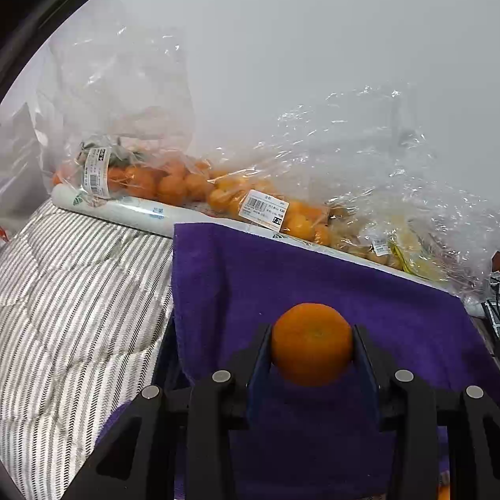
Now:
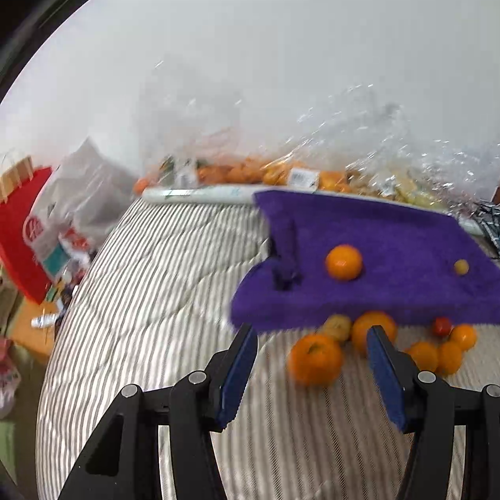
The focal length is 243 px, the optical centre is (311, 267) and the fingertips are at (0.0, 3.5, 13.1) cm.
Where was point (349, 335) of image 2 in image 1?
out of view
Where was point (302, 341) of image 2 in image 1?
out of view
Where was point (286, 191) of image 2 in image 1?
[230, 228]
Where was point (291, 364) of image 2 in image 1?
out of view
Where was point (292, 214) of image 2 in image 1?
[229, 271]
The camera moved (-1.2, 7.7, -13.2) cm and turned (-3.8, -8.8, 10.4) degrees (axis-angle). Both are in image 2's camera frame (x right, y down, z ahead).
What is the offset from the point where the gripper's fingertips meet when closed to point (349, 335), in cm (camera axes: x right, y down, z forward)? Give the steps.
Same point in image 1: out of view, so can't triangulate
Estimated depth ≈ 21.3 cm
Right of the camera ≈ 3.5 cm
Down from the camera ≈ 6.2 cm
From the fingertips = (right, down, depth) - fingertips = (3.5, 6.2, 21.3) - (0.0, 3.5, 13.1) = (3.5, 2.7, 8.2) cm
If I closed now, would that point be between the fingertips? no
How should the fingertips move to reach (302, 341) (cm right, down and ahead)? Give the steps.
Same point in image 1: out of view, so can't triangulate
Estimated depth ≈ 18.1 cm
Right of the camera = (x - centre x) × depth / focal length = (302 - 311) × 18.1 / 243 = -0.7 cm
Down from the camera = (y - centre y) × depth / focal length = (341 - 267) × 18.1 / 243 = 5.5 cm
From the fingertips = (right, down, depth) - fingertips = (-0.7, 5.5, 18.1) - (0.0, 3.5, 13.1) = (-0.7, 2.0, 5.0) cm
If I closed now, would that point be between the fingertips? no
